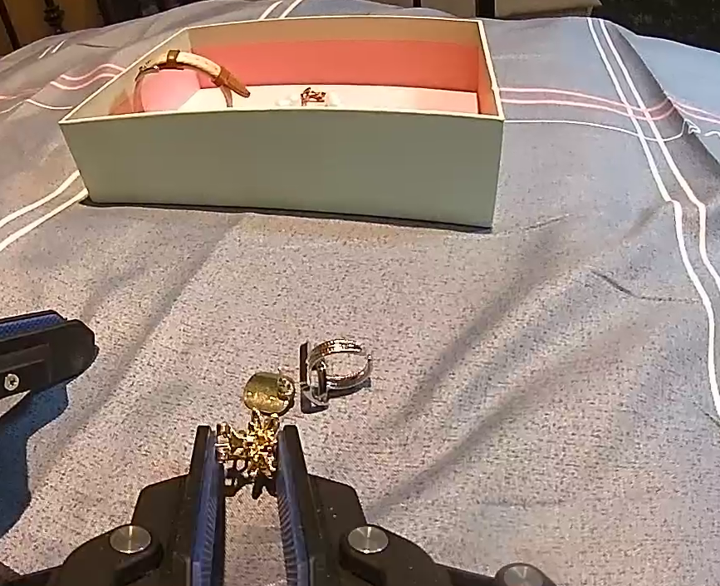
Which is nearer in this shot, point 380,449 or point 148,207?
point 380,449

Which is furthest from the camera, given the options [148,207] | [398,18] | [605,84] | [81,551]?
[605,84]

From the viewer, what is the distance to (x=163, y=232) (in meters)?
0.203

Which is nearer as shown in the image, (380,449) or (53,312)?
(380,449)

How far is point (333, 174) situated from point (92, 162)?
0.385 ft

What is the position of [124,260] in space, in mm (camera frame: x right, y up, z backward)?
(-93, 14, -189)

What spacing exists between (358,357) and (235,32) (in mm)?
256

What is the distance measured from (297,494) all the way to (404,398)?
0.055 m

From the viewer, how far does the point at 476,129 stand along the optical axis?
17.7cm

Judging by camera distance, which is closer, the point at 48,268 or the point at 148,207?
the point at 48,268

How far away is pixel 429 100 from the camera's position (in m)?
0.298

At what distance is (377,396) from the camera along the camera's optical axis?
141mm

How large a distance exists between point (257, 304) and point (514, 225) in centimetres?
10.8

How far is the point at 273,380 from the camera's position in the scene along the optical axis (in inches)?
5.69

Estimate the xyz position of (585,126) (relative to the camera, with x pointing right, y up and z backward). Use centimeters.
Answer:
(13.6, 9.5, -26.8)

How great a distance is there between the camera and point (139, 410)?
13.7cm

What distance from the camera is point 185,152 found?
0.203 meters

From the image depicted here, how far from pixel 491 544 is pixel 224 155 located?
17.3 cm

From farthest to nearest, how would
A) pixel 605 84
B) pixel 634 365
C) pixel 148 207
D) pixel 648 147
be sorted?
pixel 605 84 > pixel 648 147 > pixel 148 207 > pixel 634 365

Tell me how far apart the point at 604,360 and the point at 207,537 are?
12.1 centimetres

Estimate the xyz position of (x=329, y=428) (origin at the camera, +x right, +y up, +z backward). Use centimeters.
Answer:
(-0.8, -3.6, -13.4)

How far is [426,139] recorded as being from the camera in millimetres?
183

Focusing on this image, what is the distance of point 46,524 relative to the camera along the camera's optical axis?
106mm
